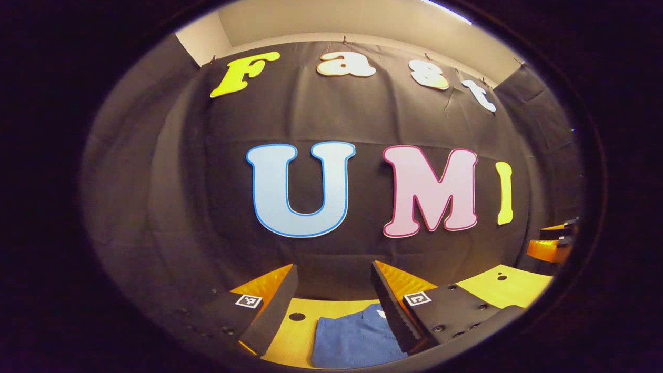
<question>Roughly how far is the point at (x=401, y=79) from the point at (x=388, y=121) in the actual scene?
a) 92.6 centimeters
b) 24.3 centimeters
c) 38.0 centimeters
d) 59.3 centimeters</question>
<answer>b</answer>
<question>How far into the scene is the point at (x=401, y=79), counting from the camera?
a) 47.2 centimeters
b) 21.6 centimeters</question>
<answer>a</answer>
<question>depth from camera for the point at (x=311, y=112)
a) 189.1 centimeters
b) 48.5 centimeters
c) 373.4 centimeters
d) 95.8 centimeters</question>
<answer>b</answer>
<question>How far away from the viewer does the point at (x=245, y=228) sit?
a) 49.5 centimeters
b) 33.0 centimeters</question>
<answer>a</answer>
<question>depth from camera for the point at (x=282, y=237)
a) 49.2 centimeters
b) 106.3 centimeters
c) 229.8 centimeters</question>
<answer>a</answer>
